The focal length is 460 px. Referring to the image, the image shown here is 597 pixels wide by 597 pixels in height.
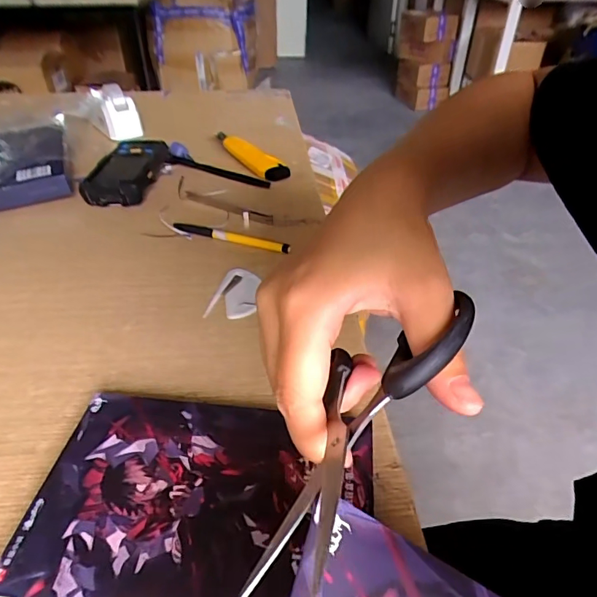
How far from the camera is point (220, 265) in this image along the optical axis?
0.47 metres

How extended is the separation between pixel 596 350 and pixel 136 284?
1.54 meters

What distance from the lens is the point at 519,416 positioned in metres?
1.25

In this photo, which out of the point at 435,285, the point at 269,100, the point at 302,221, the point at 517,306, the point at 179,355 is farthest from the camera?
the point at 517,306

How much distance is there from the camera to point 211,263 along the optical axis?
476 mm

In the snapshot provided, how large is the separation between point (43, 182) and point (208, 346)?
0.33 metres

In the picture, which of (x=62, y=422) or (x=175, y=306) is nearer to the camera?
(x=62, y=422)

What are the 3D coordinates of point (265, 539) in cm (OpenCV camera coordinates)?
(-1.7, 12.4, 23.9)

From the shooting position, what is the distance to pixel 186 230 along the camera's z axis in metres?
0.52

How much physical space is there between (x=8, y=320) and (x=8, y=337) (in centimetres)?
2.3

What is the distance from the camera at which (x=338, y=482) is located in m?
0.15

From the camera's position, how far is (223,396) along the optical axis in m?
0.34

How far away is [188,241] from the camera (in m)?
0.50

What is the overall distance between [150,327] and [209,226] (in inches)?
6.65

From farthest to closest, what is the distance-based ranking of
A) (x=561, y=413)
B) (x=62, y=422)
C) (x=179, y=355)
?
(x=561, y=413) → (x=179, y=355) → (x=62, y=422)

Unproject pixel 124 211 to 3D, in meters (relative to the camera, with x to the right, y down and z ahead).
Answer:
(-0.207, -0.104, 0.554)

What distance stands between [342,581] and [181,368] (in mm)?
251

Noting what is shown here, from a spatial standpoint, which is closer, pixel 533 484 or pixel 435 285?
pixel 435 285

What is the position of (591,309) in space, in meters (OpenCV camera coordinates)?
(1.048, 0.038, 1.659)

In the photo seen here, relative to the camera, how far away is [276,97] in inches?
37.06

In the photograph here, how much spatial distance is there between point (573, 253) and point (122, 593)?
211.4cm

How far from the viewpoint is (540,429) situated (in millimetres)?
1217

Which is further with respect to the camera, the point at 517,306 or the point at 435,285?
the point at 517,306
